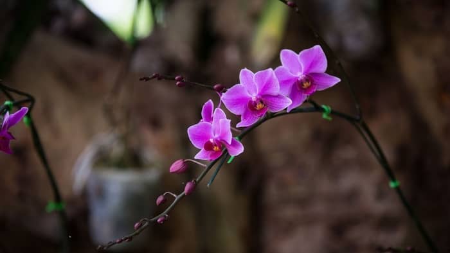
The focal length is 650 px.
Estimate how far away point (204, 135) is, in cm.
63.9
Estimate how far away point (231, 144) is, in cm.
63.5
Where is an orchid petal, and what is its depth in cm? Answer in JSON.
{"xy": [324, 80], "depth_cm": 66.6}
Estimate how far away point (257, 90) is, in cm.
63.9
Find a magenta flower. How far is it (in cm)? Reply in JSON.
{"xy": [254, 96], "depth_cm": 64.0}
